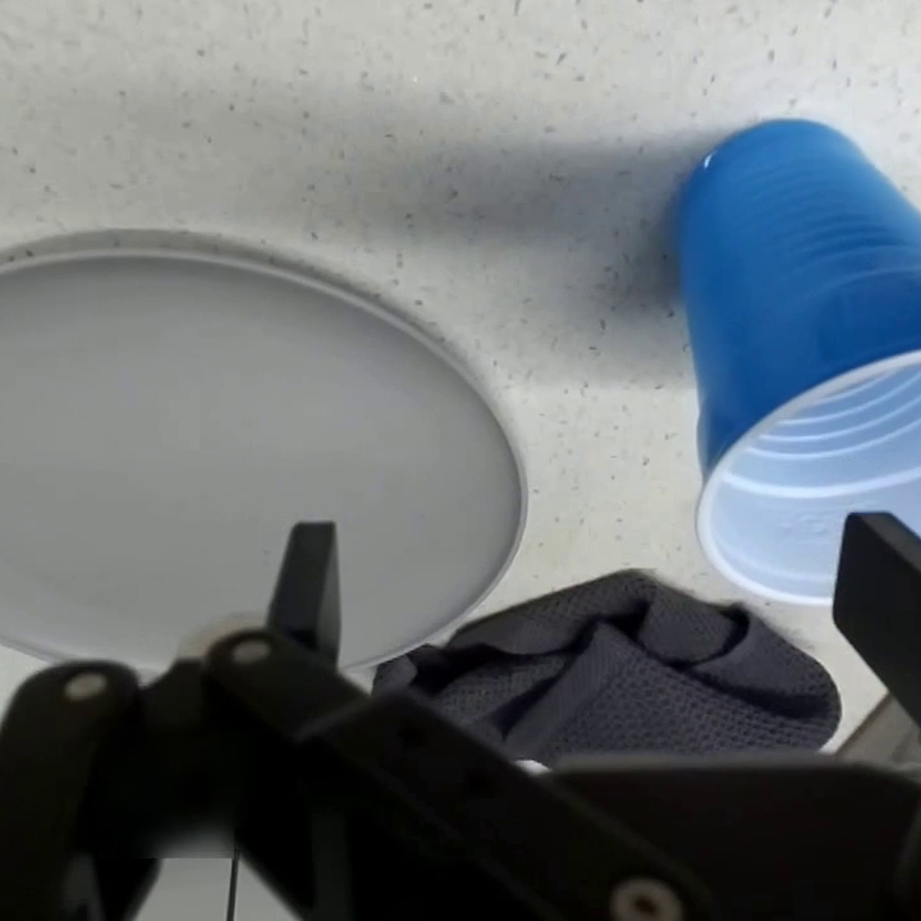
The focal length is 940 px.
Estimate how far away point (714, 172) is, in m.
0.266
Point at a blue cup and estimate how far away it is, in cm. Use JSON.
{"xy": [901, 401], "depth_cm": 26.1}
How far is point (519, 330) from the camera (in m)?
0.320
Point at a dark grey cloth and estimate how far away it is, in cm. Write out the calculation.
Position in the image: (617, 667)
Endpoints: (374, 679), (805, 654)
Size in the image = sqrt((805 - 374)**2 + (679 - 654)**2) = 432 px
Actual size ~ 21.3 cm
Depth = focal length * actual size / size in the image = 940 * 21.3 / 432 = 46.3 cm
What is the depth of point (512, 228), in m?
0.290
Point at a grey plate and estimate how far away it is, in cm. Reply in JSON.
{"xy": [123, 407], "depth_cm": 34.2}
